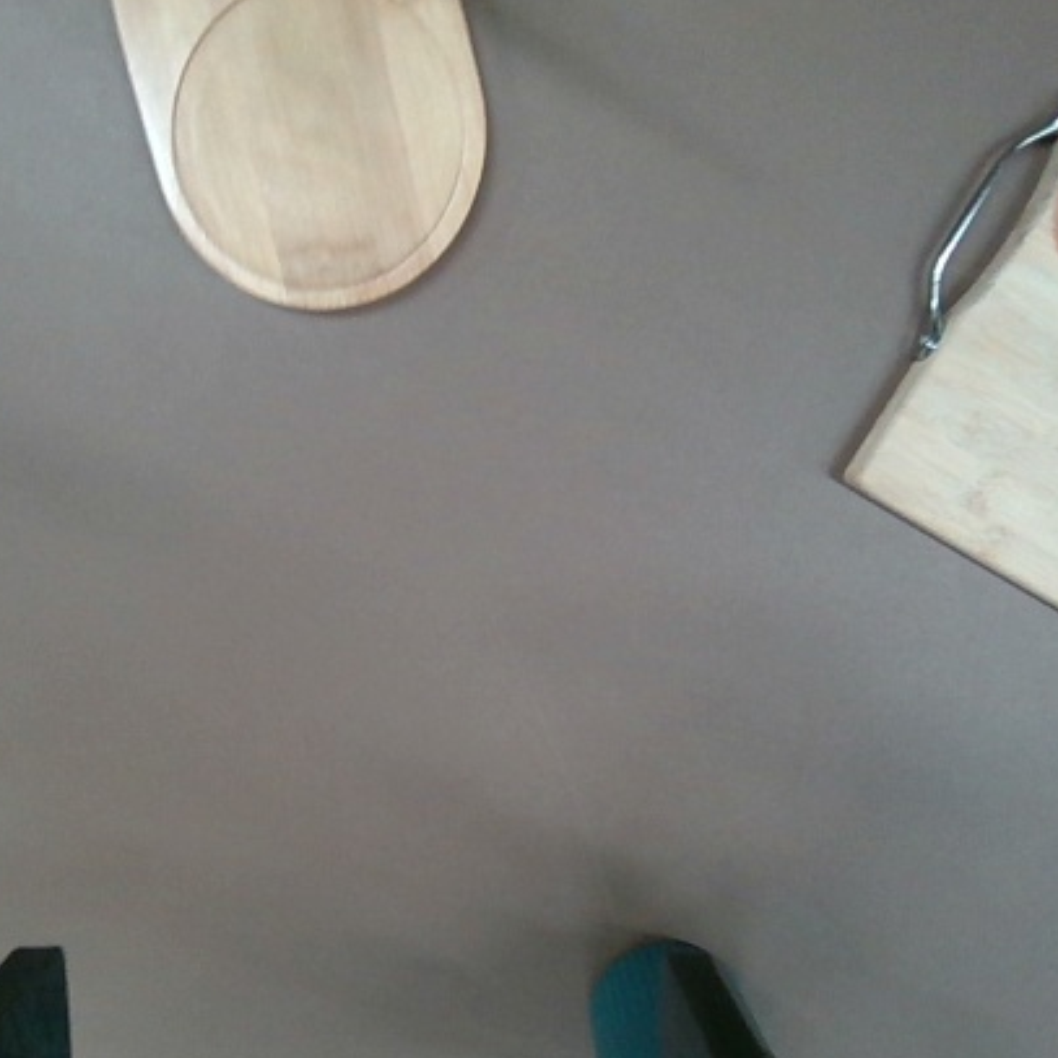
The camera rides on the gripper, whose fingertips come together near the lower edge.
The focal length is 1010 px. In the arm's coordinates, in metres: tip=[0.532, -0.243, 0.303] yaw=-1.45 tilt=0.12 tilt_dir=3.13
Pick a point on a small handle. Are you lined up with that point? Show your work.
Small handle: pixel (1046, 133)
Where the gripper would land: (414, 625)
Offset right in the picture: about 0.259 m
Offset up in the picture: about 0.202 m
Picture right, in the arm's axes = (cos(yaw), sin(yaw)) = (cos(-1.45), sin(-1.45)) = (0.121, -0.993)
Picture up, in the arm's axes = (-sin(yaw), cos(yaw)) = (0.993, 0.121)
Move = offset right * picture right + offset up * picture up = 0.259 * (0.121, -0.993) + 0.202 * (0.993, 0.121) = (0.232, -0.233) m
Target = tip + move = (0.532, -0.243) + (0.232, -0.233) = (0.764, -0.476) m
Length of the move = sqrt(0.232^2 + (-0.233)^2) = 0.329 m
Lined up (within 0.02 m)? 0.329 >= 0.02, so no
